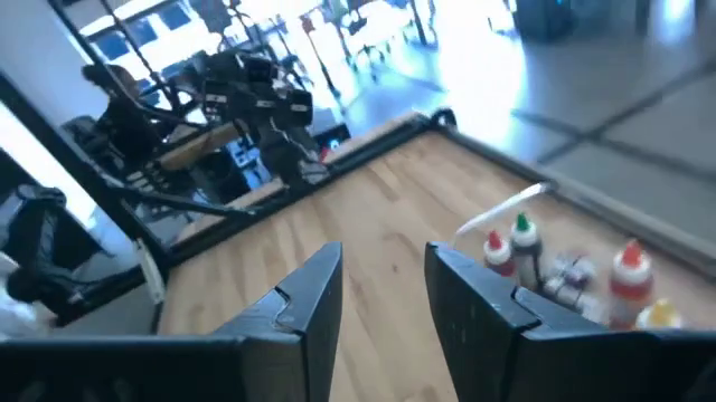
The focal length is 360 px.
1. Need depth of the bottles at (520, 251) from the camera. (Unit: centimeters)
About 41.9 cm from the camera.
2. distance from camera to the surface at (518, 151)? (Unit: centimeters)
214.0 cm.
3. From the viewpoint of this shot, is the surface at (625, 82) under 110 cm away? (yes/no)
no
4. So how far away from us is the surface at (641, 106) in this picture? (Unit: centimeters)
203.2 cm from the camera.
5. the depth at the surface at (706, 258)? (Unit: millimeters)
Its depth is about 401 mm.
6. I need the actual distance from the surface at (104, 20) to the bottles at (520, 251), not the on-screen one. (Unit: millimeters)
My estimate is 4967 mm.
